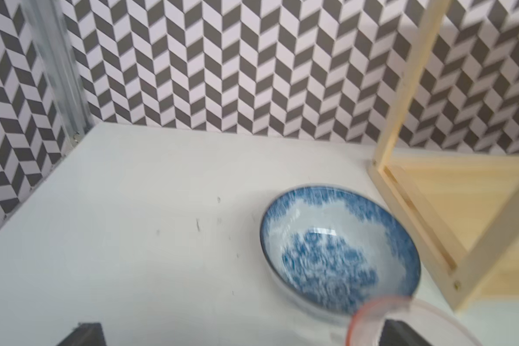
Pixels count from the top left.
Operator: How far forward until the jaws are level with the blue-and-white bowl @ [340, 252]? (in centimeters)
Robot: 14.0cm
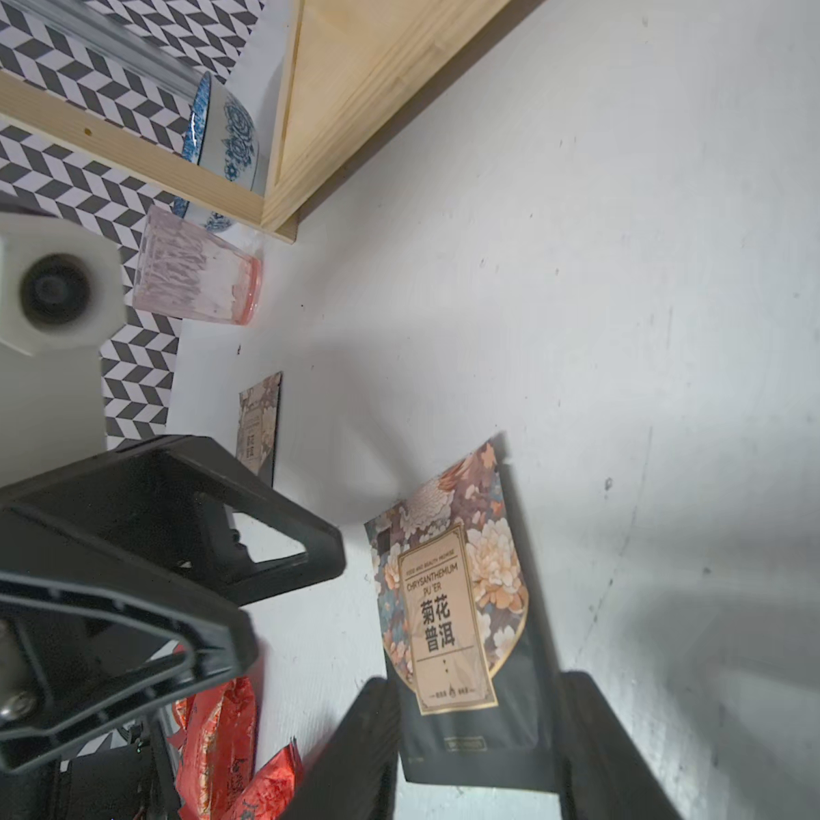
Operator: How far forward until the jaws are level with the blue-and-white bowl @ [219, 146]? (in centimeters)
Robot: 32.0cm
